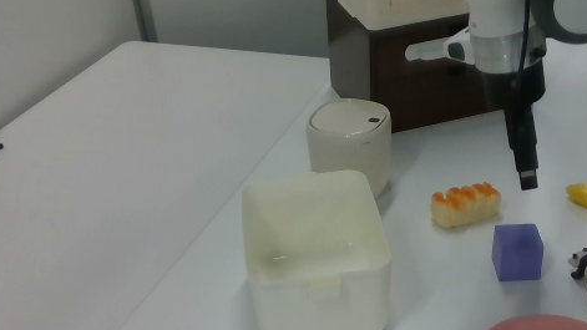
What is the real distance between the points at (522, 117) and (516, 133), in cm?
3.2
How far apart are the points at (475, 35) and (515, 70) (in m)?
0.07
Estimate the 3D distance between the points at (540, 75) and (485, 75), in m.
0.07
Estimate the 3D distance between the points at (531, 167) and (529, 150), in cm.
2.5
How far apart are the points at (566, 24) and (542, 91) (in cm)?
17.6
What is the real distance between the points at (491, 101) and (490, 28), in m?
0.10
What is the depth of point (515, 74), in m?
0.95
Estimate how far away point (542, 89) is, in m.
0.95
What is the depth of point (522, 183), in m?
1.00
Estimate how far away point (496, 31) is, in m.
0.89
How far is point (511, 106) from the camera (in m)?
0.95
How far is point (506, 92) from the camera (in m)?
0.94
